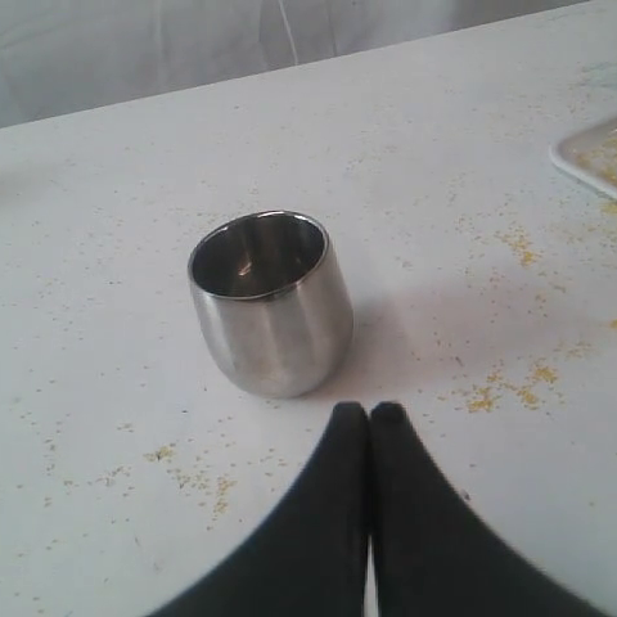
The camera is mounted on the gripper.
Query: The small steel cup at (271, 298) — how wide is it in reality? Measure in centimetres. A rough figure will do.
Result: My estimate is 7 centimetres.
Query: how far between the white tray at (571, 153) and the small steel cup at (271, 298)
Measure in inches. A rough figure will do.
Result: About 11 inches.
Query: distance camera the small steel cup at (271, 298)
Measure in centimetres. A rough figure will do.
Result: I'd estimate 27 centimetres.
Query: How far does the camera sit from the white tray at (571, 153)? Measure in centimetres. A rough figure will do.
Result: I'd estimate 46 centimetres.
